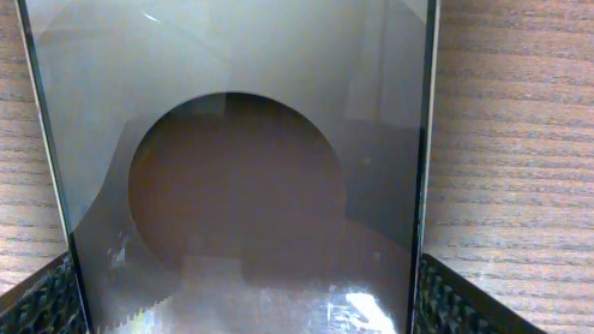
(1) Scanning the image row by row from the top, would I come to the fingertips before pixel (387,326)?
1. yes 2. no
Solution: 1
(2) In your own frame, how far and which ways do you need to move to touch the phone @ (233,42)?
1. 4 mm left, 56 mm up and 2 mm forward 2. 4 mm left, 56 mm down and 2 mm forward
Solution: 1
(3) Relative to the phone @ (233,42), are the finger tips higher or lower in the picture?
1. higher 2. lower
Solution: 2
